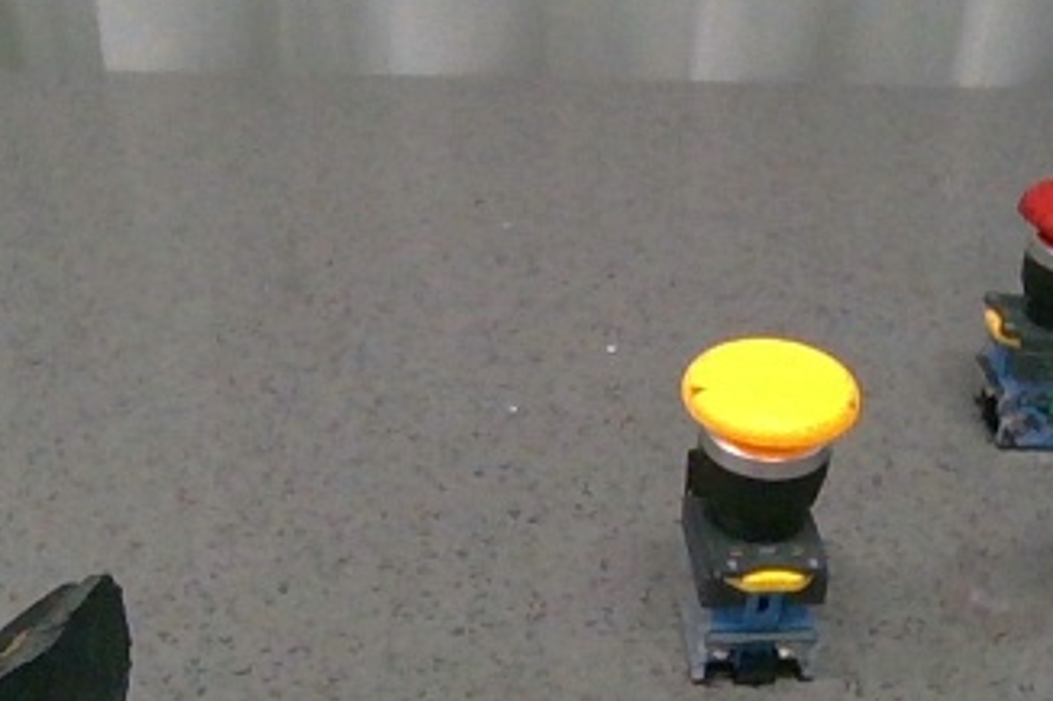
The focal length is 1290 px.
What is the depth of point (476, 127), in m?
0.628
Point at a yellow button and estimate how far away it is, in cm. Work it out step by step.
Position in the image: (767, 395)
Endpoints: (683, 395), (860, 395)
Size in pixels = 860 - 683 = 177 px
Physical size ≈ 3.8 cm
Depth = focal length × physical size / size in pixels = 1290 × 3.8 / 177 = 27.7 cm
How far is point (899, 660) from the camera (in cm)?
31.4
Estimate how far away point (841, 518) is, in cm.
36.1
